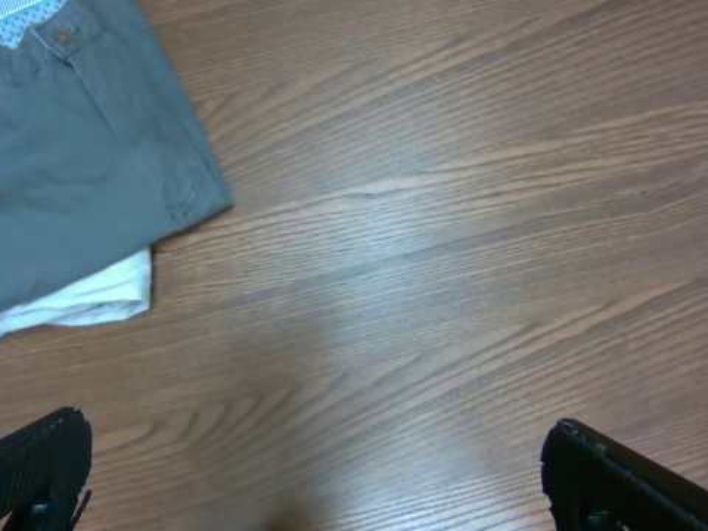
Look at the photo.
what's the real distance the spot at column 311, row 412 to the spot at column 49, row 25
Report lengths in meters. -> 0.41 meters
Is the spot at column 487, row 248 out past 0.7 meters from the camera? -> no
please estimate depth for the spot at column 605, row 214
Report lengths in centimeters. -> 47 centimeters
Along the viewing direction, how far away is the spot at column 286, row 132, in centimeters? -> 46 centimeters
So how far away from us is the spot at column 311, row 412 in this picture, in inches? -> 17 inches
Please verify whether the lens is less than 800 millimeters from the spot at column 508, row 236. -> yes
